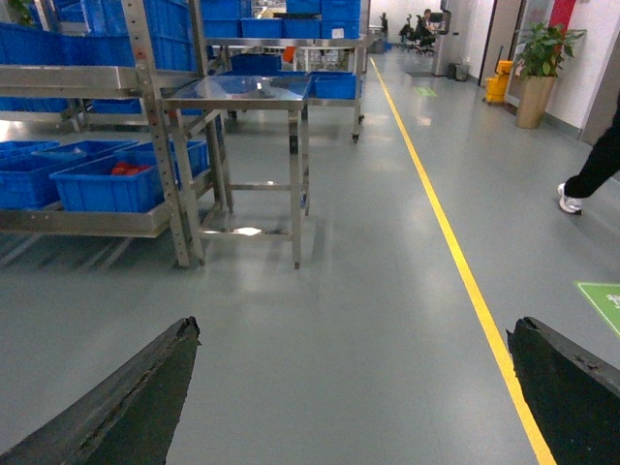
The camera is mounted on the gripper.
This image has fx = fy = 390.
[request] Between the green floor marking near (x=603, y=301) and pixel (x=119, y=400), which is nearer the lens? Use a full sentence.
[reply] Pixel (x=119, y=400) and the green floor marking near (x=603, y=301) differ in depth, and the closer of them is pixel (x=119, y=400).
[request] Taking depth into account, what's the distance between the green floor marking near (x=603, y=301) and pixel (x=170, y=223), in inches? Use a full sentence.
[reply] Between the green floor marking near (x=603, y=301) and pixel (x=170, y=223), the distance is 75.5 inches.
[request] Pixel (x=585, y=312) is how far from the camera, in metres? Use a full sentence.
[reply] From the viewpoint of this photo, pixel (x=585, y=312) is 1.605 metres away.
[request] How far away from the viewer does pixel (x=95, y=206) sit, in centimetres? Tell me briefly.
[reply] Pixel (x=95, y=206) is at a depth of 158.2 centimetres.
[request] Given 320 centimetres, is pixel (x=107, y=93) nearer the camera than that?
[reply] yes
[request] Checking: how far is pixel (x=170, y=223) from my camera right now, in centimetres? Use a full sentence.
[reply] From the viewpoint of this photo, pixel (x=170, y=223) is 173.0 centimetres away.
